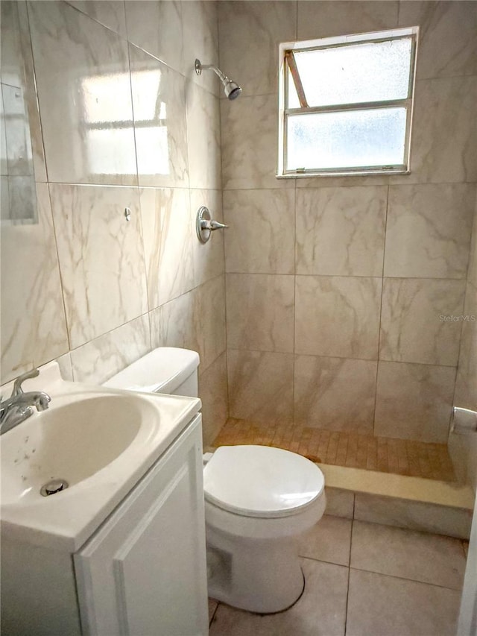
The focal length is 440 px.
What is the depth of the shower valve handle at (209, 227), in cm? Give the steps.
Endpoints: (201, 206), (219, 230)
Actual size ~ 14.2 cm
Size in pixels = sqrt((219 - 201)**2 + (230 - 206)**2) = 30 px
Distance = focal length * actual size / size in pixels = 440 * 14.2 / 30 = 208.3 cm
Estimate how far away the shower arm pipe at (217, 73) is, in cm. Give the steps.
Endpoints: (200, 65), (231, 80)
Actual size ~ 15.3 cm
Size in pixels = sqrt((231 - 200)**2 + (80 - 65)**2) = 34 px
Distance = focal length * actual size / size in pixels = 440 * 15.3 / 34 = 198.0 cm
